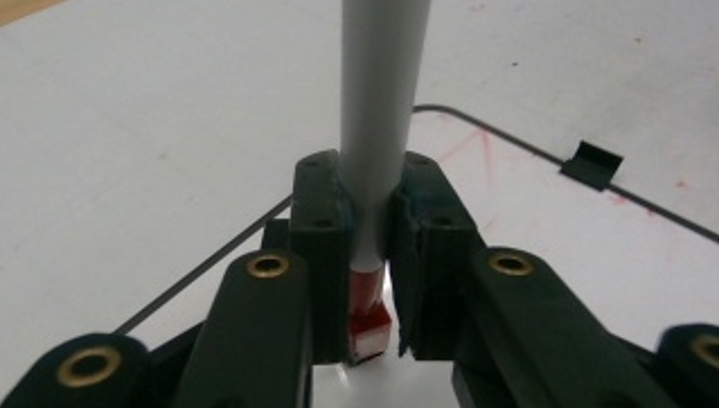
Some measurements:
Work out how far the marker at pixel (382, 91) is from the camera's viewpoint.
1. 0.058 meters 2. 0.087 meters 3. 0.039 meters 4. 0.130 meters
2
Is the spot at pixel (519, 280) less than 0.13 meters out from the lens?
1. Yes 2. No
1
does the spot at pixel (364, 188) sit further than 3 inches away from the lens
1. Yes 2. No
1
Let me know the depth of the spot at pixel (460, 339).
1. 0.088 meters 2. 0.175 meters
1
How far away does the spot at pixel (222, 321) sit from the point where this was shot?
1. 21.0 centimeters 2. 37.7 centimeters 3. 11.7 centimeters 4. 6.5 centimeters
4
